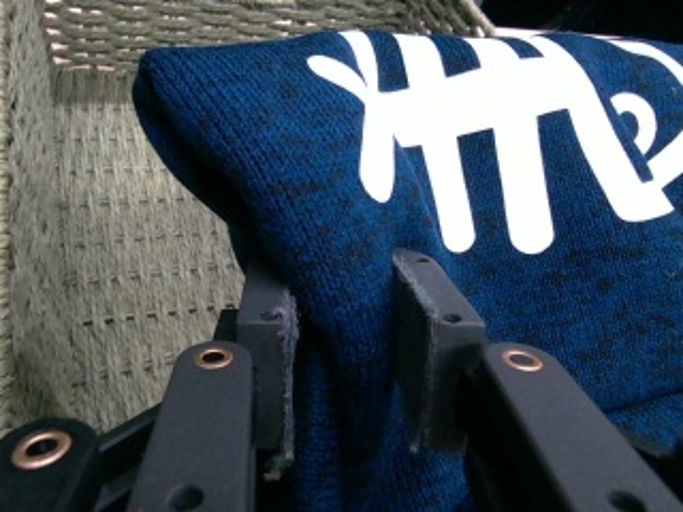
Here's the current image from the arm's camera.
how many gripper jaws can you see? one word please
two
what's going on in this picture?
a dark gripper has its two jaws around part of a blue knit fabric with a white design on it, next to a woven surface.
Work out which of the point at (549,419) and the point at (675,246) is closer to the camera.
the point at (549,419)
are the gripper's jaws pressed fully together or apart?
they're apart, with fabric between them.
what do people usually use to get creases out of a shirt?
an iron
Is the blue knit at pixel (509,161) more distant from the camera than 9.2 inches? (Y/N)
N
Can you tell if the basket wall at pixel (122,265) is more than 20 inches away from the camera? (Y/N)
N
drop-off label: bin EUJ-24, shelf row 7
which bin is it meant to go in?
bin EUJ-24
